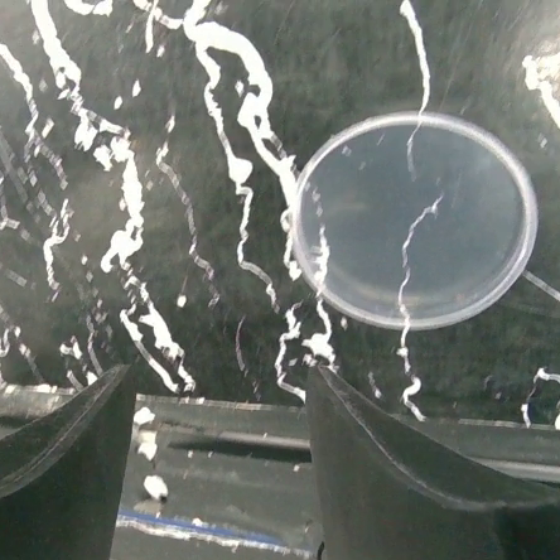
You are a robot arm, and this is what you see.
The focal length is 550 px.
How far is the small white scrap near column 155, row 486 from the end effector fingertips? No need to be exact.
7 inches

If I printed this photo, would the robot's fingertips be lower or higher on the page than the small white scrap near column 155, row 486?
higher

